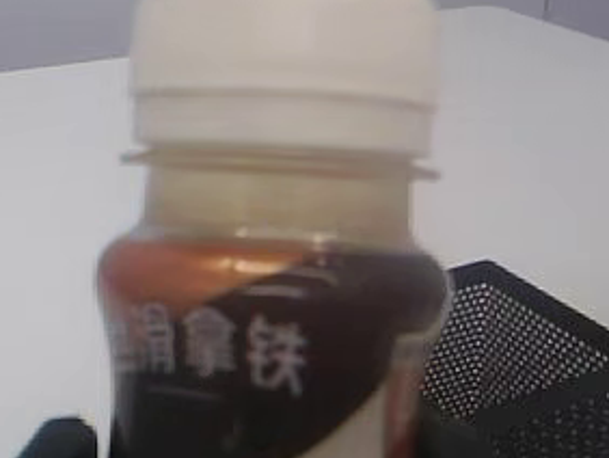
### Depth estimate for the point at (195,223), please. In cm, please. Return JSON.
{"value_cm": 9.7}

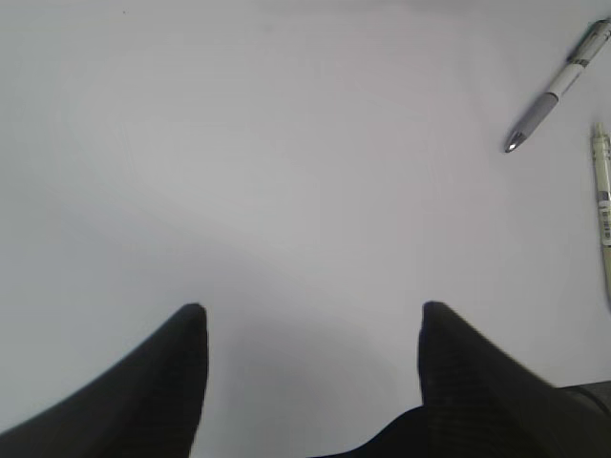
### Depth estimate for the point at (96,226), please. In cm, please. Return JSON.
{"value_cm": 28.1}

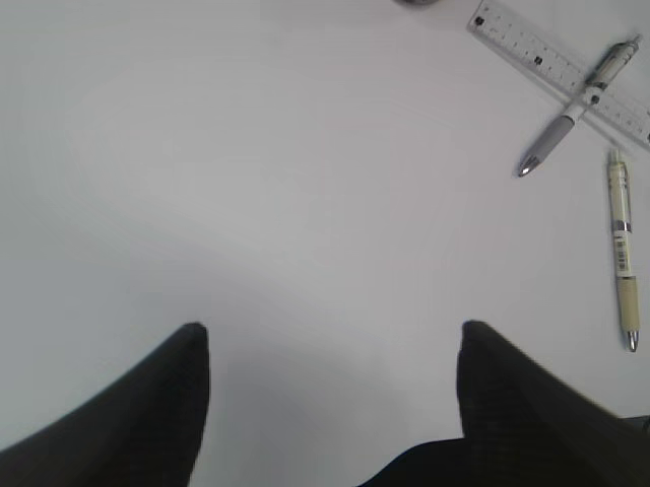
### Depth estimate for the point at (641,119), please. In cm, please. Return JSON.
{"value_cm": 36.4}

